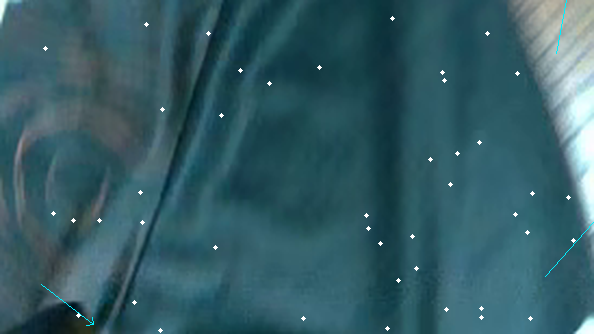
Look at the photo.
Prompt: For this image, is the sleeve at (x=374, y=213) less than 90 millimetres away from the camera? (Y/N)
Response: N.

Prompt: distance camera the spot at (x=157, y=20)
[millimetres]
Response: The scene depth at the spot at (x=157, y=20) is 216 millimetres.

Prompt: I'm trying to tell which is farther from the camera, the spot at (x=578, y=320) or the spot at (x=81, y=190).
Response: Out of the spot at (x=578, y=320) and the spot at (x=81, y=190), the one further from the camera is the spot at (x=81, y=190).

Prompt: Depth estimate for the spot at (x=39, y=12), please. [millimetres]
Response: In camera coordinates, the spot at (x=39, y=12) has a depth of 230 millimetres.

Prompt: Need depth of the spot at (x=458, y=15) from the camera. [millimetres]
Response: From the viewpoint of this photo, the spot at (x=458, y=15) is 179 millimetres away.

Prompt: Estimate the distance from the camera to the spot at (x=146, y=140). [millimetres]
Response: The distance from the camera to the spot at (x=146, y=140) is 236 millimetres.

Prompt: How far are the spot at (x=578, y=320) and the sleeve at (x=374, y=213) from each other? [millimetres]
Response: The sleeve at (x=374, y=213) lies at a distance from the spot at (x=578, y=320) of about 69 millimetres.

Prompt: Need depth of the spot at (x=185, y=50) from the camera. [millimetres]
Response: The spot at (x=185, y=50) sits 216 millimetres from the camera.

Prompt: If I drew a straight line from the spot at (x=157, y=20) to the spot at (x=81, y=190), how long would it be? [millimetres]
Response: Going straight from the spot at (x=157, y=20) to the spot at (x=81, y=190) covers 71 millimetres.

